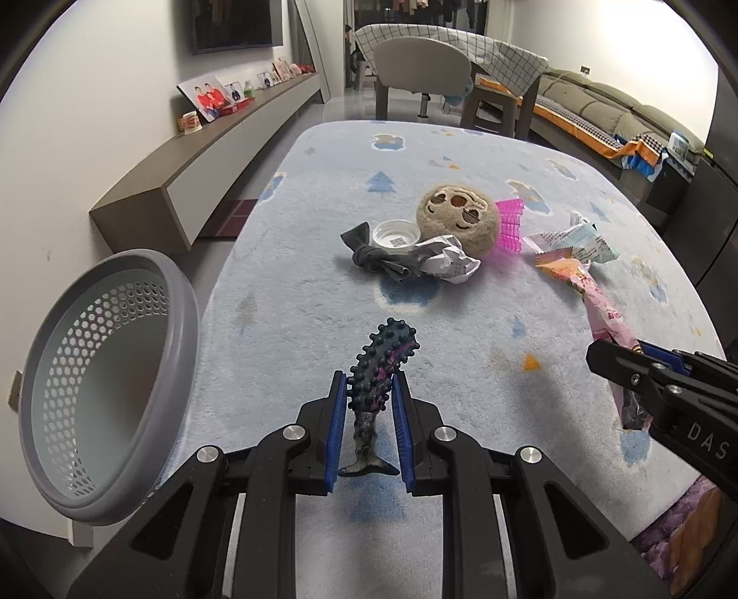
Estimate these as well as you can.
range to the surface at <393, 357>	0.13 metres.
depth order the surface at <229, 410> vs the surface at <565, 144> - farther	The surface at <565, 144>.
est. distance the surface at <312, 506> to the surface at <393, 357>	0.09 metres.
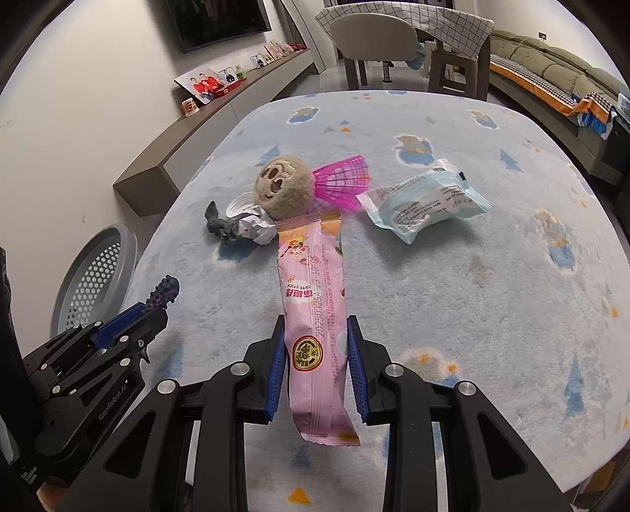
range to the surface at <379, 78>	1.89 metres.
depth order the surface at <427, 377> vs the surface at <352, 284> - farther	The surface at <352, 284>.
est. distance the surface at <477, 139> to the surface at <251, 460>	0.47 metres.
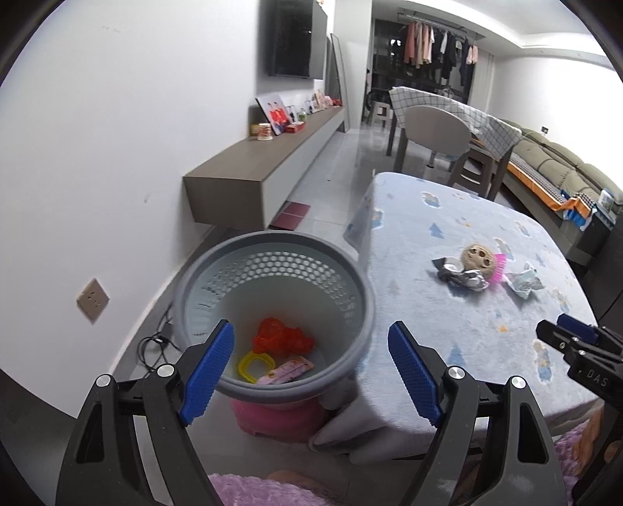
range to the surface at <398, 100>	1.10 metres.
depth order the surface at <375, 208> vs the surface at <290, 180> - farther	The surface at <290, 180>.
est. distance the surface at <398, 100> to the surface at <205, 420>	1.69 metres.
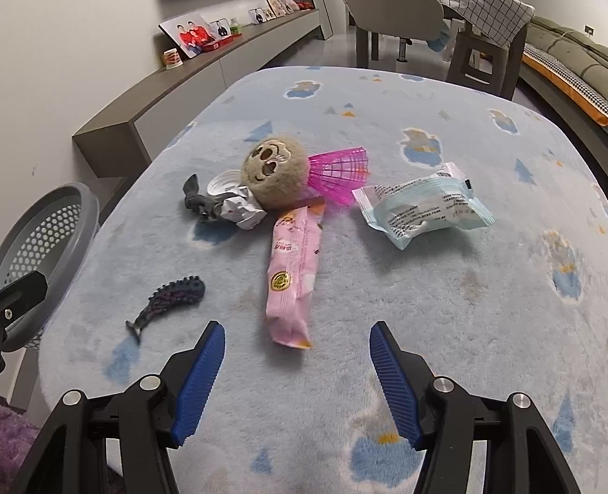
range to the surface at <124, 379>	0.17 metres.
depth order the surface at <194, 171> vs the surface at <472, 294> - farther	The surface at <194, 171>.
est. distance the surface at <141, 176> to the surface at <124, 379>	0.26 metres.
